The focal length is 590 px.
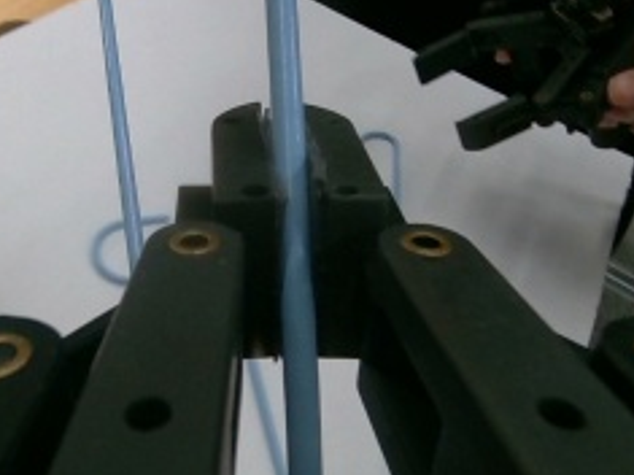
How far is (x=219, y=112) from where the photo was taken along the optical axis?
0.47 meters

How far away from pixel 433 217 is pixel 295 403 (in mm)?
376

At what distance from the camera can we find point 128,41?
1.602 feet

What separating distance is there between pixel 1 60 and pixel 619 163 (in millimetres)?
544

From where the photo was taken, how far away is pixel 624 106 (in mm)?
360

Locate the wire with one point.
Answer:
[295,222]

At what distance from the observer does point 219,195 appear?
9.0cm

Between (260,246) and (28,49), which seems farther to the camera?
(28,49)

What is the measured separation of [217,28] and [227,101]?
0.355ft

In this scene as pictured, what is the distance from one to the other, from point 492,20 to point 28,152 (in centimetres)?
32.9

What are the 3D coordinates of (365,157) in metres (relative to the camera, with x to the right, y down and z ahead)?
(0.008, -0.014, 0.101)

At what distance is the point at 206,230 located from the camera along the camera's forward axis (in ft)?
0.27

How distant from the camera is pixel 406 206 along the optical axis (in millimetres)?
456

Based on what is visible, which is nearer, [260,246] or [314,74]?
[260,246]

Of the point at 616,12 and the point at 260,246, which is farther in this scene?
the point at 616,12

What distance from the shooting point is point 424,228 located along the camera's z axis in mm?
87

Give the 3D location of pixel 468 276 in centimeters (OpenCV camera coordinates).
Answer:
(1.9, 0.5, 7.7)

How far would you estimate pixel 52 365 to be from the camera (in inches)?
2.35
